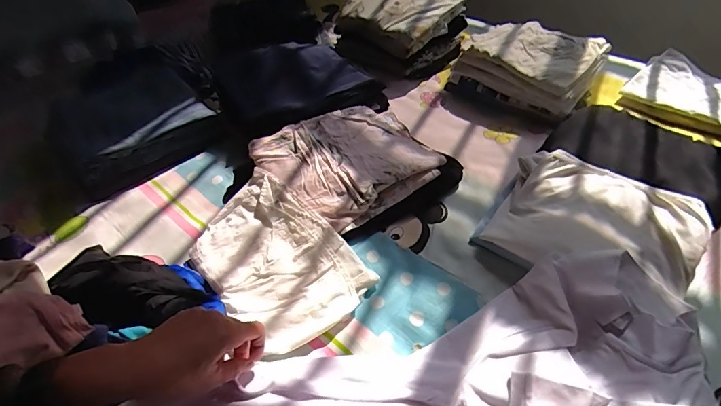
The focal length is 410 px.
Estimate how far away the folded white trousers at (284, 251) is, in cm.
67.7
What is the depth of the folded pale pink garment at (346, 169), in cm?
79.8
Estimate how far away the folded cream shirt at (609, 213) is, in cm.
68.9
